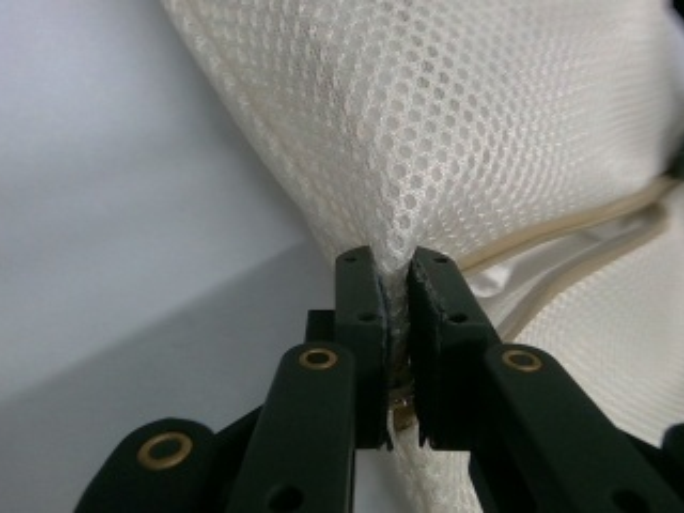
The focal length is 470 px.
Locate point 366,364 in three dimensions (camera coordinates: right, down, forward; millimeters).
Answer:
(4, 18, 76)

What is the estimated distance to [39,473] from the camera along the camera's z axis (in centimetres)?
9.1

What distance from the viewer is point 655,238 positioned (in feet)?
0.65

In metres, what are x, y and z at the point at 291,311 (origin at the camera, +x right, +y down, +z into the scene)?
(-0.013, 0.015, 0.126)

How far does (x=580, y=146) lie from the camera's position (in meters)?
0.17

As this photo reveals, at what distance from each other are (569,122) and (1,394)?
18.0 centimetres

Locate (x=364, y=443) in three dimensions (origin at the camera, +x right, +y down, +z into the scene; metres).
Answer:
(0.004, 0.031, 0.078)

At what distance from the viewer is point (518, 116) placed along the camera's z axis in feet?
0.46

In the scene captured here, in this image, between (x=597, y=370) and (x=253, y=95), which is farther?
(x=597, y=370)

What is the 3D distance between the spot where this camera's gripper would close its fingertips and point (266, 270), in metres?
0.04

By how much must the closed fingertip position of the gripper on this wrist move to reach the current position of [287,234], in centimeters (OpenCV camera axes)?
(-2.6, -1.3, 1.0)

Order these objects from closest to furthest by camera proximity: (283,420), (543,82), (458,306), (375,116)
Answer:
(283,420) < (458,306) < (375,116) < (543,82)

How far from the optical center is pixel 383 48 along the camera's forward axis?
112mm

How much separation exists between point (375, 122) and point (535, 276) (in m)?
0.09

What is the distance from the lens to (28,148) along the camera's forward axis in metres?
0.11

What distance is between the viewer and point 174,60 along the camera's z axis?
0.14 meters

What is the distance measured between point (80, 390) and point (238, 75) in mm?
81

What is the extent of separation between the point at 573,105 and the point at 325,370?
14.6 cm

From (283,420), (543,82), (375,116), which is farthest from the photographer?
(543,82)

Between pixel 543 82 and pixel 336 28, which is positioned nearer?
pixel 336 28

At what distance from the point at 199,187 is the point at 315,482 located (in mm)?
95

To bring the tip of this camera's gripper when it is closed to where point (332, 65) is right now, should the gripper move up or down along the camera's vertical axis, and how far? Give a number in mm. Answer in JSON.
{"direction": "up", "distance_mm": 52}

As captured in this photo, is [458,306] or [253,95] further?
[253,95]

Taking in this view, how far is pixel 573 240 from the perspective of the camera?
0.18 m

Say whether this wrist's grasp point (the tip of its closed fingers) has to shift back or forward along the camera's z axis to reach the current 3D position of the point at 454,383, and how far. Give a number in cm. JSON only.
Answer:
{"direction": "back", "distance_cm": 3.7}

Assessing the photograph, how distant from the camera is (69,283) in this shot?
0.347 ft

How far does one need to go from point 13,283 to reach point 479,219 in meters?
0.12
